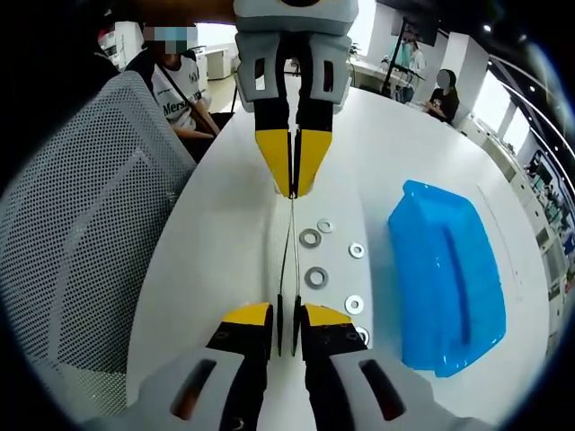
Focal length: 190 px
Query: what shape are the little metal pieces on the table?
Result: flat round rings
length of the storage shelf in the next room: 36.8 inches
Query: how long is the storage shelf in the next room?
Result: the storage shelf in the next room is 36.8 inches long.
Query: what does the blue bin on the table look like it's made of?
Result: shiny plastic
Query: Which sits in front relative to the camera, the washers at pixel (315, 277) or the spot at (261, 74)?
Result: The spot at (261, 74).
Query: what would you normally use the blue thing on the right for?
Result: holding or sorting small items
